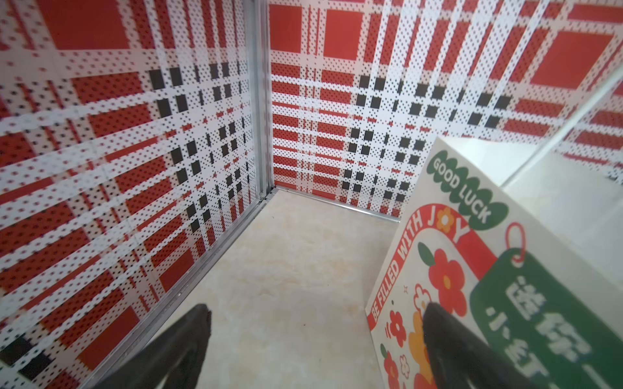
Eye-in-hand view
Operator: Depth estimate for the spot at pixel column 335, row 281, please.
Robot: 38.0 centimeters.
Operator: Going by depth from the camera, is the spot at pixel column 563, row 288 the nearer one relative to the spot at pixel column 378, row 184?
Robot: Yep.
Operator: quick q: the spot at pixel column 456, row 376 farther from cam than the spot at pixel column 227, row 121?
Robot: Nope.
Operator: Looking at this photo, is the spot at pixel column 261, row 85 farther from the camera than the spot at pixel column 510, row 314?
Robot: Yep.
